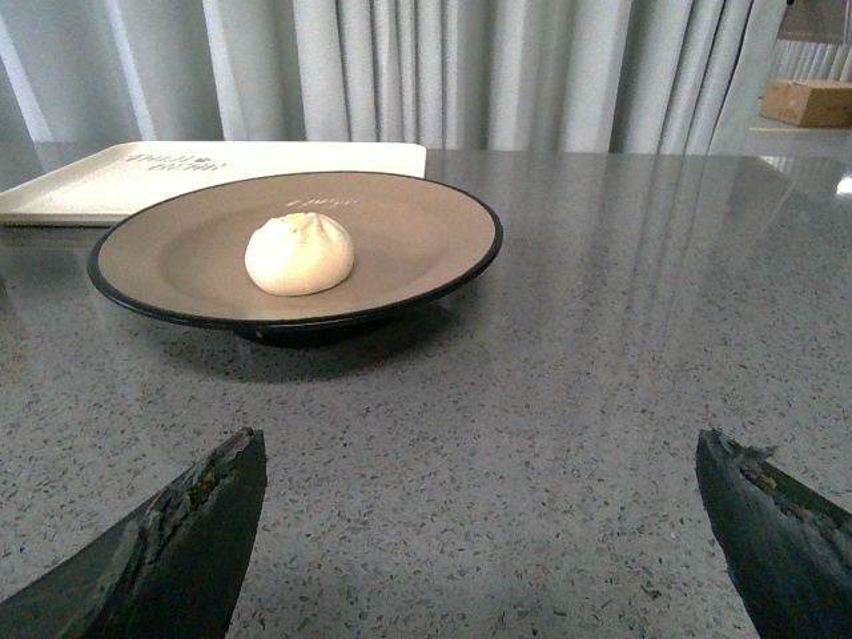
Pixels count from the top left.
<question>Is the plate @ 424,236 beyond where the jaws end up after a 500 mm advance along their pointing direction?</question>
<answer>no</answer>
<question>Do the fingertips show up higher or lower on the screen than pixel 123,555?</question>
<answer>The fingertips are higher in the picture.</answer>
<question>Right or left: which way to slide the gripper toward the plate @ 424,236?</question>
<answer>It's left for the plate @ 424,236.</answer>
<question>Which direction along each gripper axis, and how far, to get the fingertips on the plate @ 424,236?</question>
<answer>Move 10 mm to the left, 52 mm down and 251 mm forward.</answer>
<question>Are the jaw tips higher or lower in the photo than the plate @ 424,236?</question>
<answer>In the photo, the jaw tips appear lower than the plate @ 424,236.</answer>
